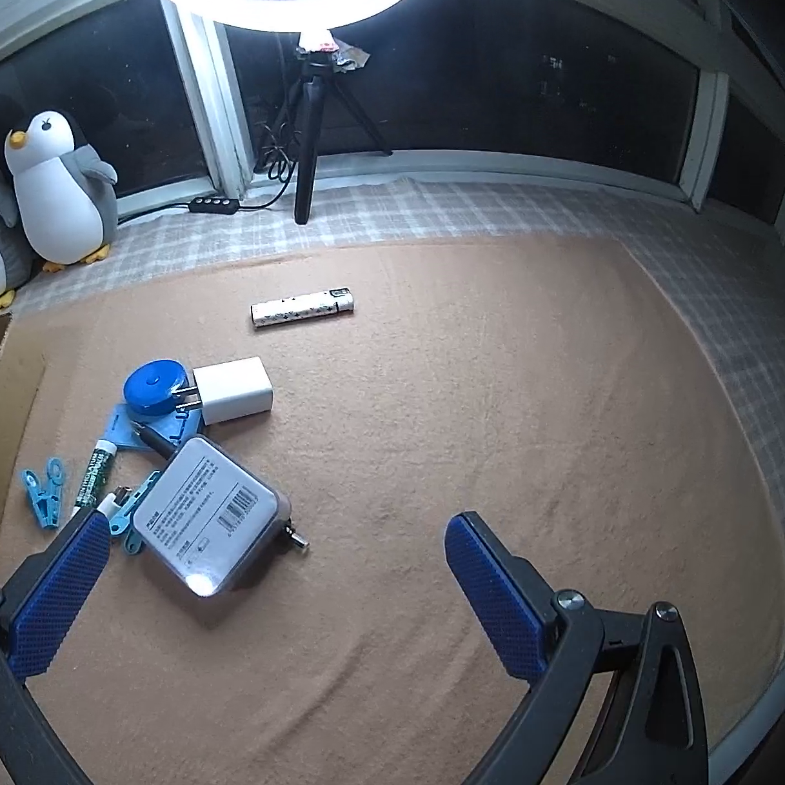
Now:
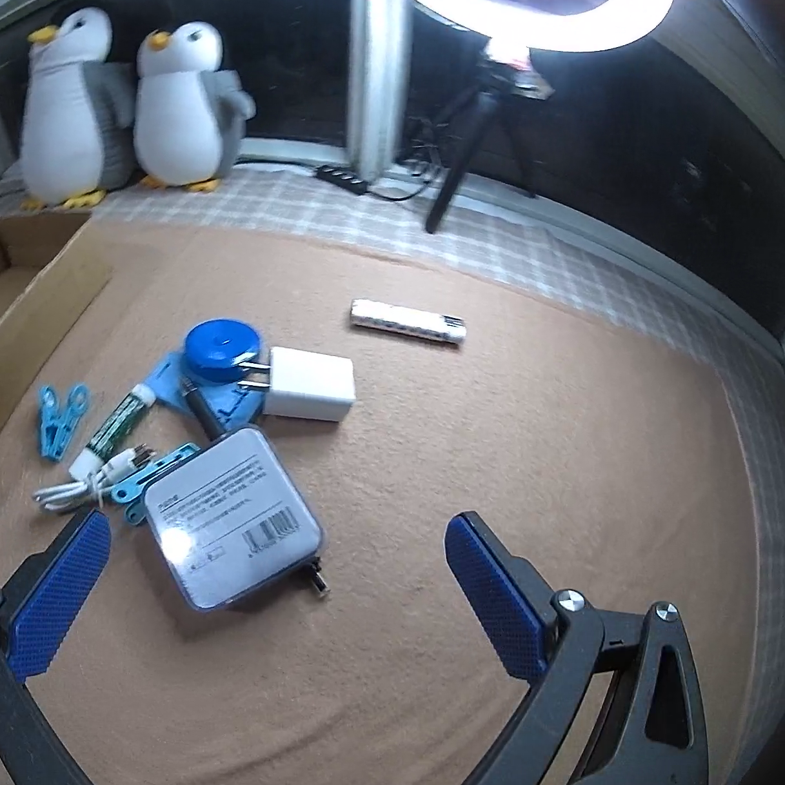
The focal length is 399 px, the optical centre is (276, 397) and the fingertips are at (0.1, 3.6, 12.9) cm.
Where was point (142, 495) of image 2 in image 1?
[131, 522]
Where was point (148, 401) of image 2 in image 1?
[111, 451]
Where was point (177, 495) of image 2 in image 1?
[157, 511]
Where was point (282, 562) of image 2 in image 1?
[255, 531]
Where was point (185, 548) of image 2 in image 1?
[178, 550]
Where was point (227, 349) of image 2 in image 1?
[160, 386]
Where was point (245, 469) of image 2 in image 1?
[201, 470]
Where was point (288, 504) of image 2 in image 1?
[243, 483]
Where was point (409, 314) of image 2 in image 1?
[301, 300]
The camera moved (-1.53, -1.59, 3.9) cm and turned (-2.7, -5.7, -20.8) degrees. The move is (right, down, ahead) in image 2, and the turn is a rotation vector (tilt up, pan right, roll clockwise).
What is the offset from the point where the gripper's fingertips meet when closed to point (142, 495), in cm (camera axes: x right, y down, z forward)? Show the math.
Match in image 1: (131, 522)
Lens distortion: noticeable, but triangulation still works here
Corrected for the turn = (131, 522) rotated by (2.7, 5.7, 20.8) degrees = (145, 448)
Disparity in y = 448 - 495 = -47 px
Pixels from centre = 448 - 397 = 51 px
Depth = (focal length * move down - pixels from centre * move ahead) / disparity = (399 * (-1.59) - 51 * 3.9) / (-47) = (-634.41 - 198.9) / (-47) = -833.31 / (-47) = 17.7 cm
Right of the camera ≈ -6.3 cm
Down from the camera ≈ 4.6 cm
From the fingertips = (right, down, depth) - fingertips = (-6.3, 4.6, 17.7) - (0.1, 3.6, 12.9) = (-6.4, 1.0, 4.8) cm
Between the fingers? no
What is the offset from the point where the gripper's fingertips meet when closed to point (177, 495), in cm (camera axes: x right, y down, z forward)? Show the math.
Match in image 1: (157, 511)
Lens distortion: small
Corrected for the turn = (157, 511) rotated by (2.7, 5.7, 20.8) degrees = (171, 448)
Disparity in y = 448 - 495 = -47 px
Pixels from centre = 448 - 397 = 51 px
Depth = (focal length * move down - pixels from centre * move ahead) / disparity = (399 * (-1.59) - 51 * 3.9) / (-47) = (-634.41 - 198.9) / (-47) = -833.31 / (-47) = 17.7 cm
Right of the camera ≈ -4.6 cm
Down from the camera ≈ 4.5 cm
From the fingertips = (right, down, depth) - fingertips = (-4.6, 4.5, 17.7) - (0.1, 3.6, 12.9) = (-4.7, 0.9, 4.8) cm
Between the fingers? no
